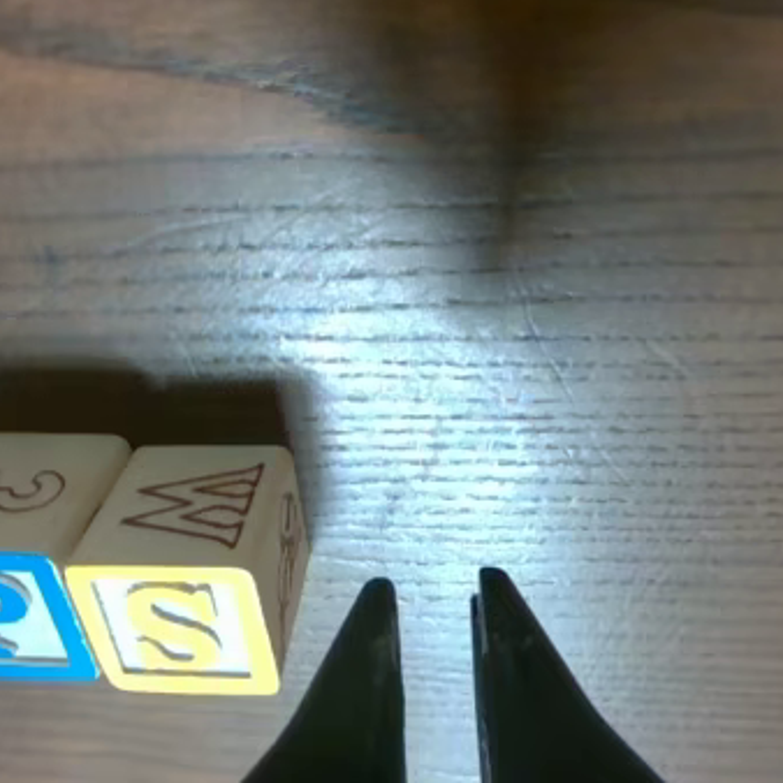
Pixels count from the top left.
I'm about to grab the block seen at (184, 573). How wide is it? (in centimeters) 4.1cm
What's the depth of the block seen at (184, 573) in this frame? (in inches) 4.4in
